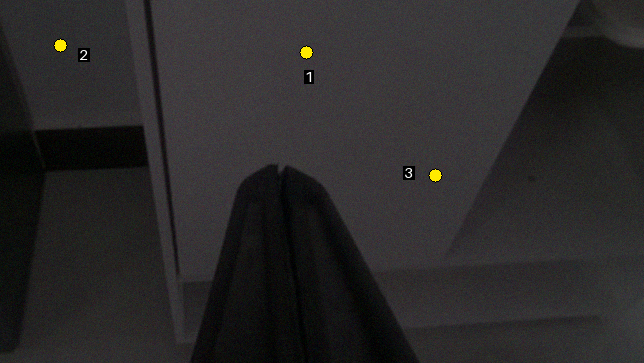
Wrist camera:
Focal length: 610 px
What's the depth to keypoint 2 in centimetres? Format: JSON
{"estimate_cm": 64.1}
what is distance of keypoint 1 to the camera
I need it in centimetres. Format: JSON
{"estimate_cm": 36.2}
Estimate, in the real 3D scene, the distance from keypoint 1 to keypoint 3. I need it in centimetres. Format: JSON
{"estimate_cm": 16.6}
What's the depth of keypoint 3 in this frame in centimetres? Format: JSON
{"estimate_cm": 47.8}
